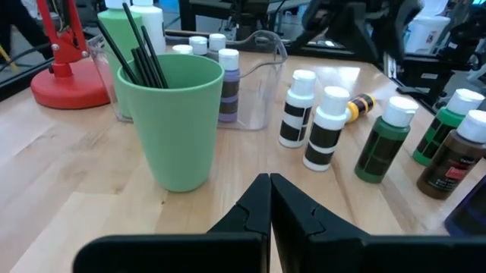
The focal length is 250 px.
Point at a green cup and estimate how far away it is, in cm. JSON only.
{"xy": [178, 121], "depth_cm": 19.7}
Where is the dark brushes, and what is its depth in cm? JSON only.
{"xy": [140, 49], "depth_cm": 21.8}
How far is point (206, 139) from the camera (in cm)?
22.8
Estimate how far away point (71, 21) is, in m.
0.37
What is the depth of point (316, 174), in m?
0.30
